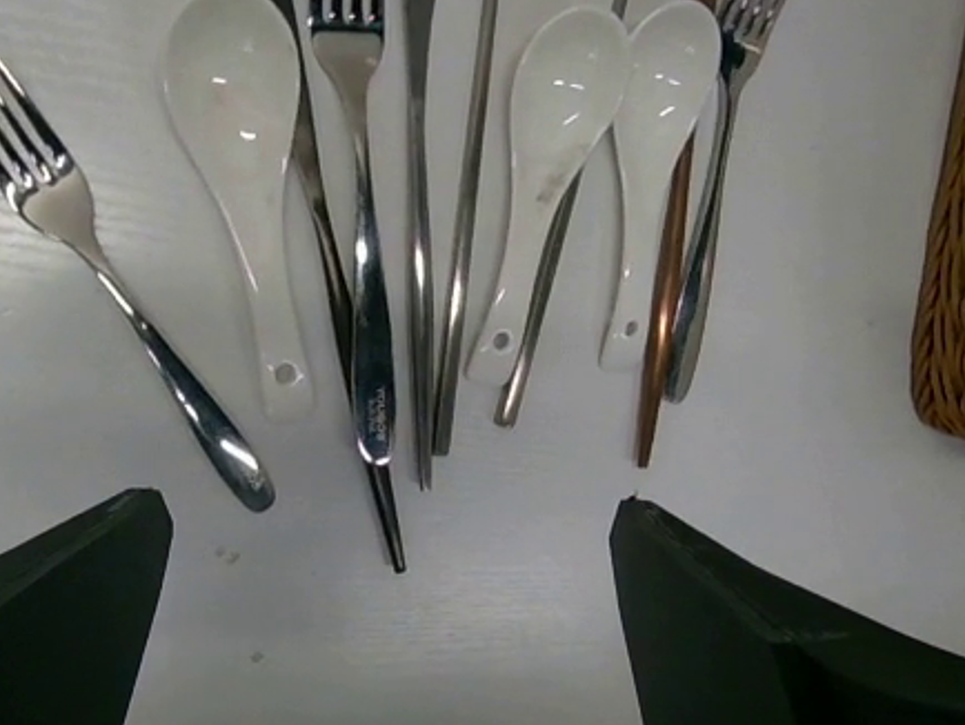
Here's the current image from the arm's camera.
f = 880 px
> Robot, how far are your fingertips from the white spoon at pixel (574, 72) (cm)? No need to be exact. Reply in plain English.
Distance from the claw tips to the white spoon at pixel (574, 72) is estimated at 22 centimeters.
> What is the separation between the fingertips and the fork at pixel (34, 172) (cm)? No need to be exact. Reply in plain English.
Measured from the fingertips, the fork at pixel (34, 172) is 18 centimeters away.
